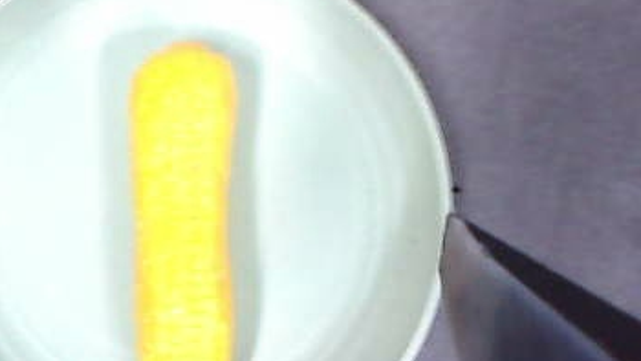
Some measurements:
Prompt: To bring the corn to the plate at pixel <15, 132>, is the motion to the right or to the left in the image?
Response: left

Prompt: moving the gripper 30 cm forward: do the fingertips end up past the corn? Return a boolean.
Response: true

